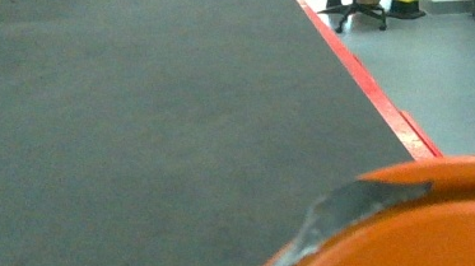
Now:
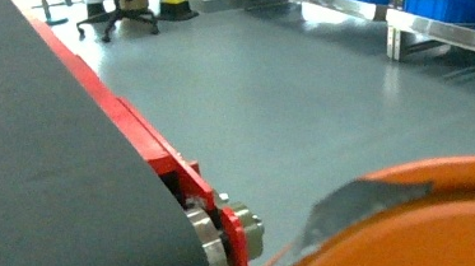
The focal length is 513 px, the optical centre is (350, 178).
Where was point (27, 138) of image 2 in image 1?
[318, 144]
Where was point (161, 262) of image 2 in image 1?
out of view
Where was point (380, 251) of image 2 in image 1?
moved
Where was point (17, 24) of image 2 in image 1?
[297, 18]
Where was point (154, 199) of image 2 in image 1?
hidden
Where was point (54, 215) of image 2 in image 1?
hidden
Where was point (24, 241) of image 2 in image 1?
out of view
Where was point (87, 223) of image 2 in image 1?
out of view
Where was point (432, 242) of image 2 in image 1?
moved
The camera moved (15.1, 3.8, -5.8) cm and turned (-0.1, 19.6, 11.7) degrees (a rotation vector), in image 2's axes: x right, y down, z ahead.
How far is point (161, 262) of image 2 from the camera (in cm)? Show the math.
Match in image 1: out of view, so can't triangulate
Depth ≈ 47.0 cm
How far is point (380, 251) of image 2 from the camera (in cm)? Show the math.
Match in image 1: it moved, so can't triangulate
Depth ≈ 9.8 cm
